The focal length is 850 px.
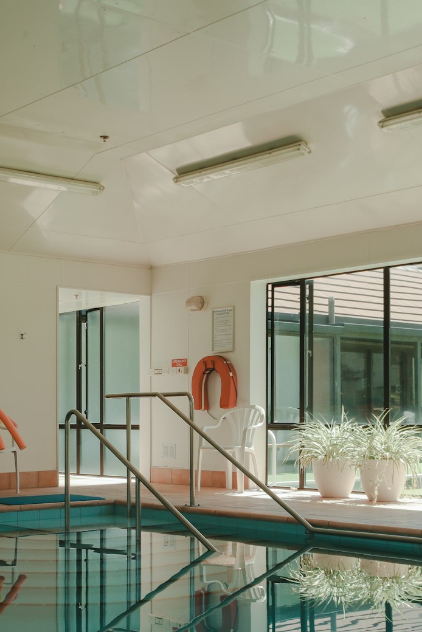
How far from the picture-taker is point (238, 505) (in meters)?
6.81

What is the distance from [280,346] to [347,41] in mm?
4152

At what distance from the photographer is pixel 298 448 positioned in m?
7.94

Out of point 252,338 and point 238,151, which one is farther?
point 252,338

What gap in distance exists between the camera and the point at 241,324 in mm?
8643

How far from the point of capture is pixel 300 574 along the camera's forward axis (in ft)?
15.7

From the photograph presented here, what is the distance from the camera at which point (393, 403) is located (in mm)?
7736

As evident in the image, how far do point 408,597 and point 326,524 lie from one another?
1.65 metres

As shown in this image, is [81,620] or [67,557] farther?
[67,557]

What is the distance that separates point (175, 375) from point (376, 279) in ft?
8.27

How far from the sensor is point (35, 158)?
712cm

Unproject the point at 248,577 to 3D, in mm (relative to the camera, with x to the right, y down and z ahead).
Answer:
(209, 1455, 4698)

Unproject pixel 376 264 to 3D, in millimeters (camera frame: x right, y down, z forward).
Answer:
(1462, -456, 7618)

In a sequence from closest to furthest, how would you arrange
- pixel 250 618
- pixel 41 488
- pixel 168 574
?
pixel 250 618, pixel 168 574, pixel 41 488

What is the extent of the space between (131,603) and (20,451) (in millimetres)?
4566

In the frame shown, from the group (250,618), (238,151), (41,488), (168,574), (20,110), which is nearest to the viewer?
(250,618)

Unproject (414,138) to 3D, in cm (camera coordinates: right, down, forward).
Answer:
(148, -129, 635)

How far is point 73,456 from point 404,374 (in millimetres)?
5076

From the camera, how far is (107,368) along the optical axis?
11058mm

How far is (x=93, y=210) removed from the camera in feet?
27.4

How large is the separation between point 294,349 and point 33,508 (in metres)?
3.08

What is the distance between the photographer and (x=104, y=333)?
11096 millimetres

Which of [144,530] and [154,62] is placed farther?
[144,530]
